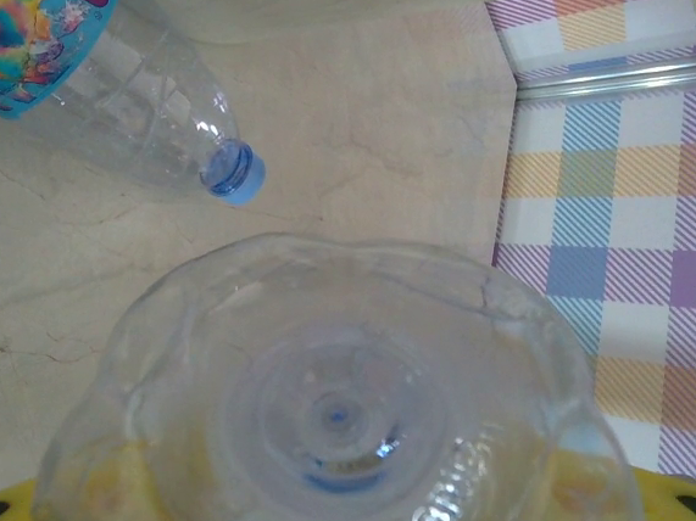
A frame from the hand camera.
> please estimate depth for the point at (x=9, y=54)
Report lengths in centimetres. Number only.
14.1
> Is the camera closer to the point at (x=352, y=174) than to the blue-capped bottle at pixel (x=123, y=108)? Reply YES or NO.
NO
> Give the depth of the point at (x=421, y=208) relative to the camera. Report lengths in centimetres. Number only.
54.5
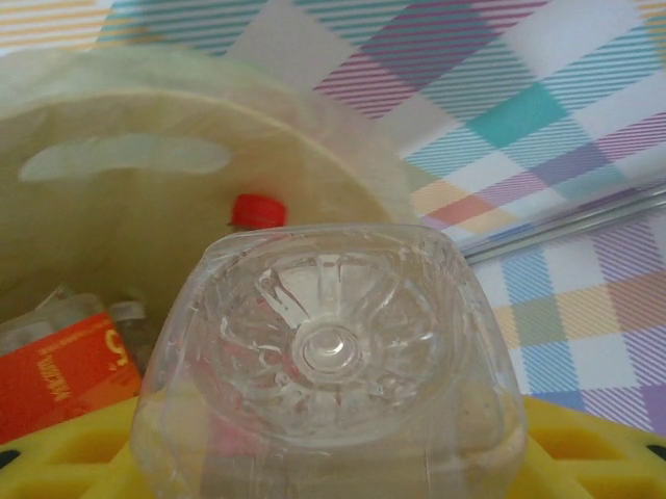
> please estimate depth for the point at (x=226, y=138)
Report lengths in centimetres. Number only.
18.8
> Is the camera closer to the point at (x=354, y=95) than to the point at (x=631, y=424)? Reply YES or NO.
YES
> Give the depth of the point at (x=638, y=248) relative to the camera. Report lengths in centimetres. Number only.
69.7
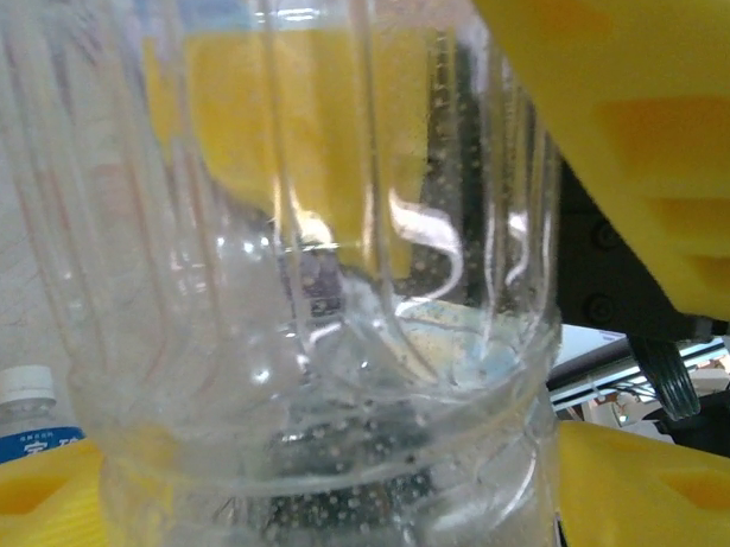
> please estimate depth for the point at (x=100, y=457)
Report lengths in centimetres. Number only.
7.4
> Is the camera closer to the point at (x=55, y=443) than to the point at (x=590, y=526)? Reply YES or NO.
NO
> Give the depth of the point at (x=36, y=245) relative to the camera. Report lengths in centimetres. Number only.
34.2
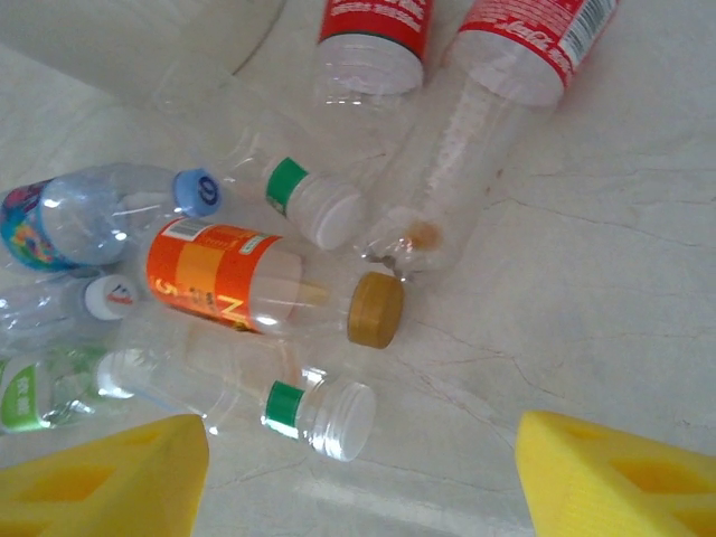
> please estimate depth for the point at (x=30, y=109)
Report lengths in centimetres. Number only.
44.7
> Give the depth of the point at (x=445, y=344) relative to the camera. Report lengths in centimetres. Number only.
24.6
